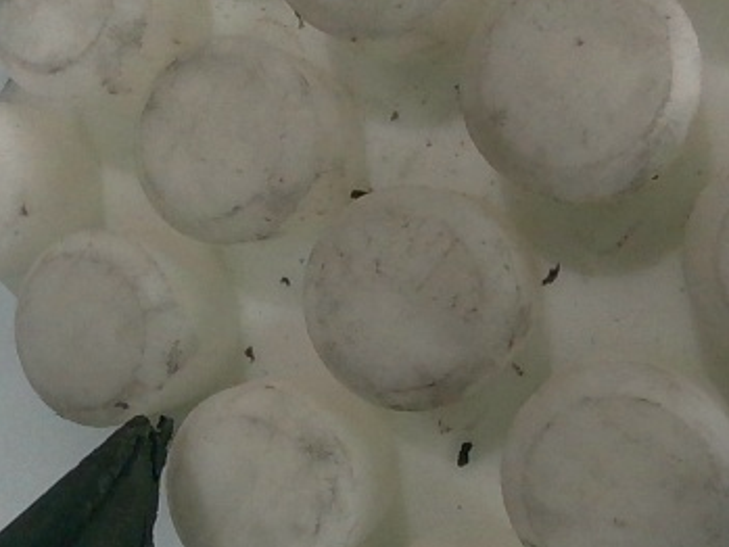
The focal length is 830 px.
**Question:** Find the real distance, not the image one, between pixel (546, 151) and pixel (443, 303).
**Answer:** Approx. 2.1 cm.

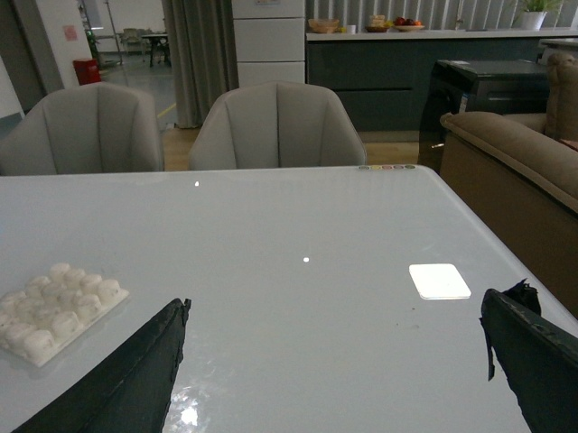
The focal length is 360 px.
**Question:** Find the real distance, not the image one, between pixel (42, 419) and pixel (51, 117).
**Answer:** Approx. 118.1 cm.

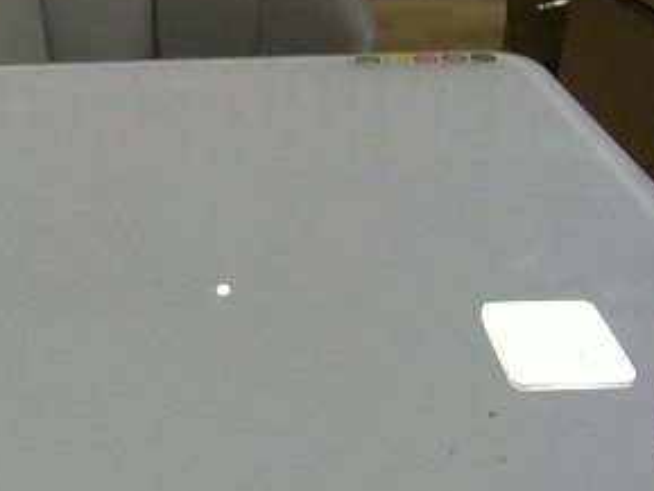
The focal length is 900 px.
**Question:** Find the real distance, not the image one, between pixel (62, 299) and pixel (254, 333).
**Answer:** Approx. 12.2 cm.

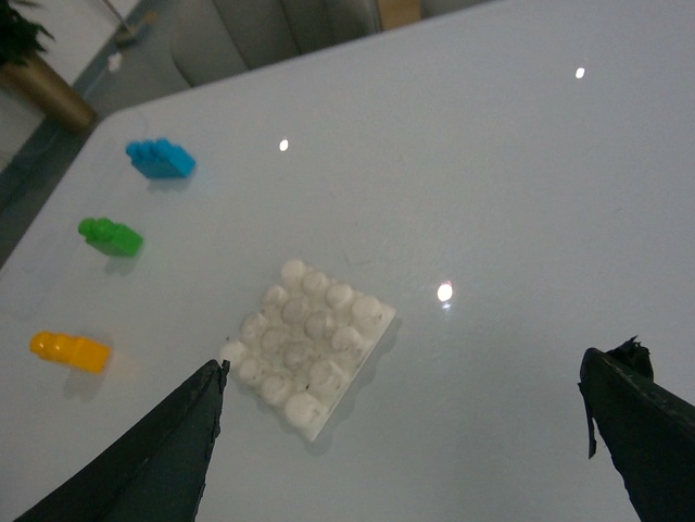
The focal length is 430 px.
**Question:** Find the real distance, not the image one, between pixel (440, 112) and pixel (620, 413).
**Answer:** Approx. 47.0 cm.

